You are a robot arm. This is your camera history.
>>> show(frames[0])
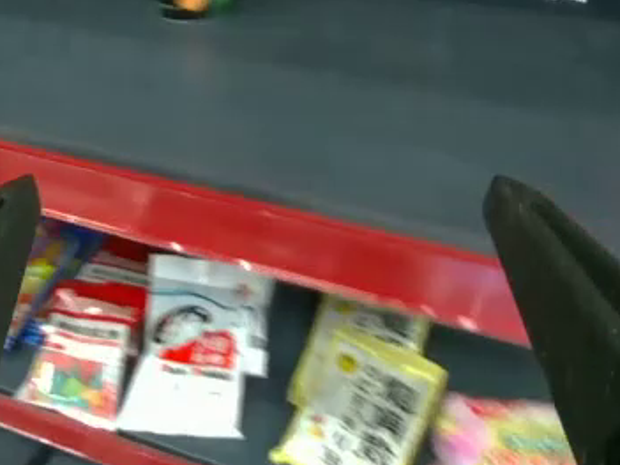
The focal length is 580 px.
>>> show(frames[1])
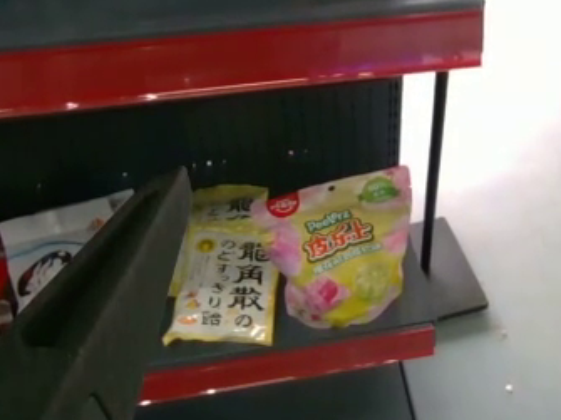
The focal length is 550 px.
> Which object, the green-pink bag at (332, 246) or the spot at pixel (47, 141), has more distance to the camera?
spot at pixel (47, 141)
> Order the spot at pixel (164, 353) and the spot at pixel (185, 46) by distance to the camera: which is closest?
spot at pixel (185, 46)
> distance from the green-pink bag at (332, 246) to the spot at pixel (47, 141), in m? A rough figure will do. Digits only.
0.45
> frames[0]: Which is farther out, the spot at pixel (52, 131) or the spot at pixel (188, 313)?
spot at pixel (188, 313)
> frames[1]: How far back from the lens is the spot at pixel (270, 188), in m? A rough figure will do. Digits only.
0.91
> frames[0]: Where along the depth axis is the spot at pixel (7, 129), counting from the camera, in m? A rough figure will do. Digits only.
0.34
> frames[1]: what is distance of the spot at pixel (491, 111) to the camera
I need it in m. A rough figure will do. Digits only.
1.77
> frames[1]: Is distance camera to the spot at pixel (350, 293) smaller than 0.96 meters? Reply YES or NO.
YES
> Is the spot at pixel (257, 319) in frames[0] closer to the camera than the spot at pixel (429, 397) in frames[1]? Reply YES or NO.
YES
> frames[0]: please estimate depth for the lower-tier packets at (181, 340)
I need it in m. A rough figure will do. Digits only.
0.68
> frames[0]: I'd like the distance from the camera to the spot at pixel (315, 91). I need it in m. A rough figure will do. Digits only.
0.40
